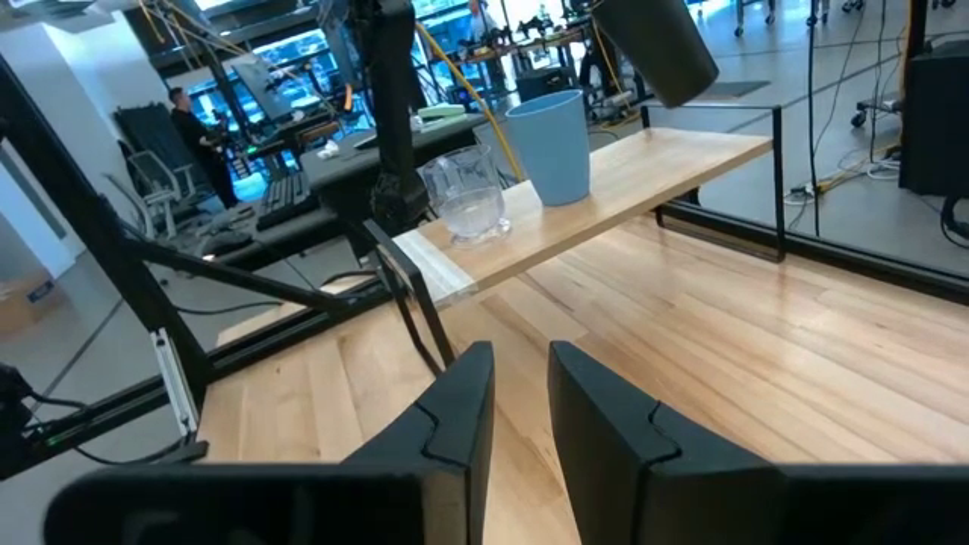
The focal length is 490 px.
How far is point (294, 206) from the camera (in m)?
1.138
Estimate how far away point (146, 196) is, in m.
3.518
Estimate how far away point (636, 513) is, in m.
0.064
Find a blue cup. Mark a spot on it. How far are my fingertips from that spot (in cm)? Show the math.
Where the fingertips would meet: at (528, 358), depth ≈ 10.9 cm
Blue cup: at (547, 121), depth ≈ 47.5 cm
Forward = object depth − fingertip depth = 47.5 − 10.9 = 36.6 cm
Right of the fingertips ≈ 5.3 cm
Down from the fingertips ≈ -16.7 cm
Straight-line distance = √(forward² + right² + down²) = √(36.6² + 5.3² + (-16.7)²) = 40.6 cm
